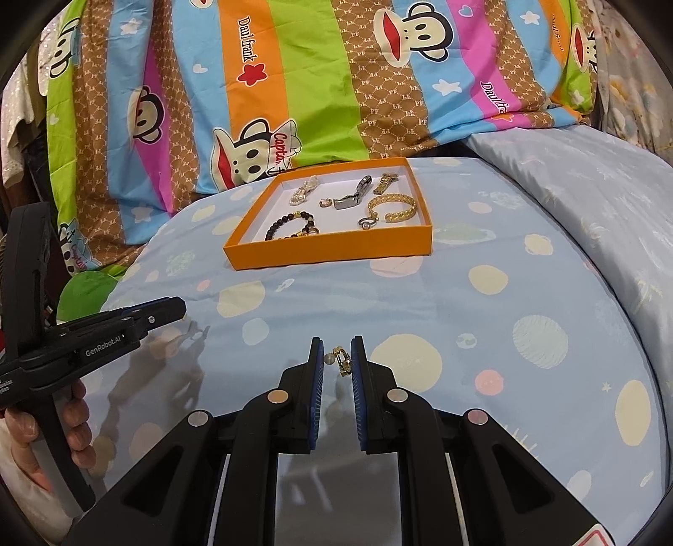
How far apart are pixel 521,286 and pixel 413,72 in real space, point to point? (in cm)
~52.6 cm
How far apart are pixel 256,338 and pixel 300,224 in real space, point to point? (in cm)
~16.5 cm
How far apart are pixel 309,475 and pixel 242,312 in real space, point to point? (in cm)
~15.3 cm
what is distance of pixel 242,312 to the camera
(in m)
~0.226 m
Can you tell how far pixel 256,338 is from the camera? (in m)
~0.201 m
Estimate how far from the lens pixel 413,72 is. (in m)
~0.418 m
